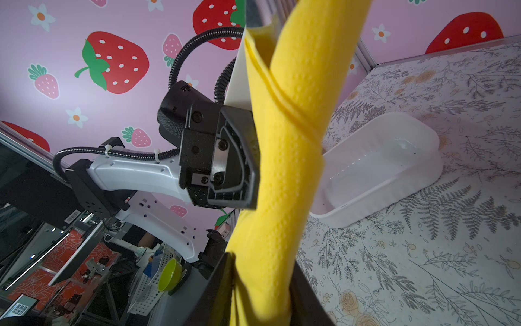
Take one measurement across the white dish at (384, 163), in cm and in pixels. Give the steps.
Real size: about 16.3 cm
Edge pixels: (353, 133), (389, 205)
Apparent size = sqrt((389 - 353)^2 + (205 - 133)^2) = 80 px
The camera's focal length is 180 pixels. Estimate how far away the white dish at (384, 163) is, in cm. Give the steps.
Distance from the camera = focal length * real size / apparent size = 180 * 16.3 / 80 = 36.7 cm
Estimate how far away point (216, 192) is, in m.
0.118
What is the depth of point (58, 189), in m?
0.710
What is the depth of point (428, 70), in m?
0.459
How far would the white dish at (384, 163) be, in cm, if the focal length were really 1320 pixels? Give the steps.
Distance from the camera = focal length * real size / apparent size = 1320 * 16.3 / 80 = 268.9 cm
